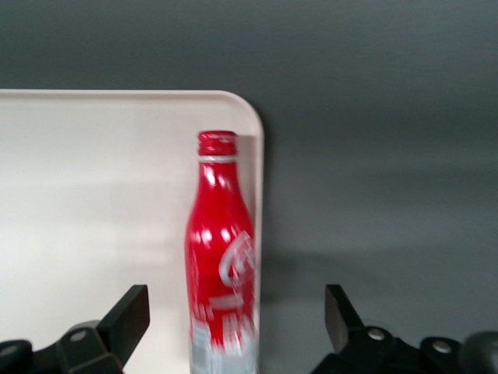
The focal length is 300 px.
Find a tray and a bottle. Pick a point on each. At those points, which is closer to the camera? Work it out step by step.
Tray: pixel (94, 195), depth ~ 26.4 cm
Bottle: pixel (222, 241), depth ~ 21.1 cm
Depths: 21.1 < 26.4
Answer: bottle
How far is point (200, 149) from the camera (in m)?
0.220
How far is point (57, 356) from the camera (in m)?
0.090
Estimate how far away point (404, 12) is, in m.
0.237
